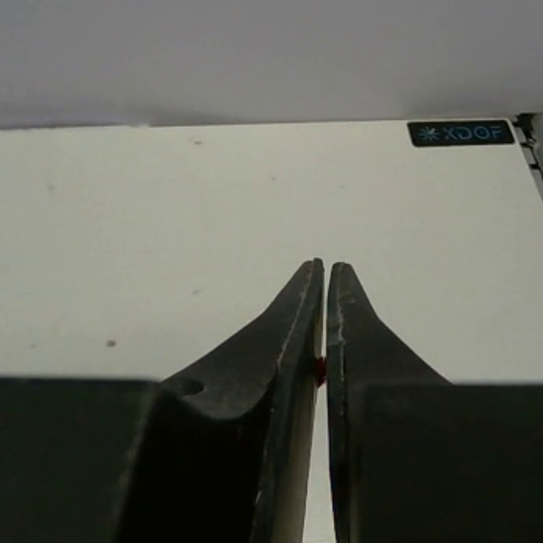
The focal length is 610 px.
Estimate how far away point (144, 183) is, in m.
0.55
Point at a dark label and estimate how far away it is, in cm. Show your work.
Position in the image: (425, 131)
Edges: (411, 133), (512, 133)
Apparent span = 512 - 411 = 101 px
Physical span: about 10.9 cm
Depth = focal length * physical span / apparent span = 610 * 10.9 / 101 = 65.8 cm
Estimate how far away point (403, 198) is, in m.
0.57
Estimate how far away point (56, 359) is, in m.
0.45
